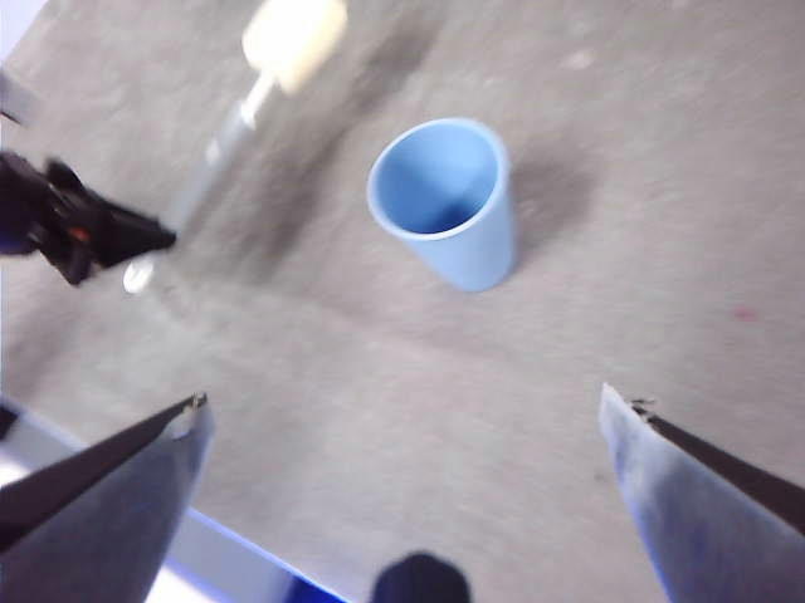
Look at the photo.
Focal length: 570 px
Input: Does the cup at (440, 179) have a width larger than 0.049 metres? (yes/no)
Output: Yes.
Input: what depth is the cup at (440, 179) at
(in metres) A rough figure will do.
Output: 0.38 metres.
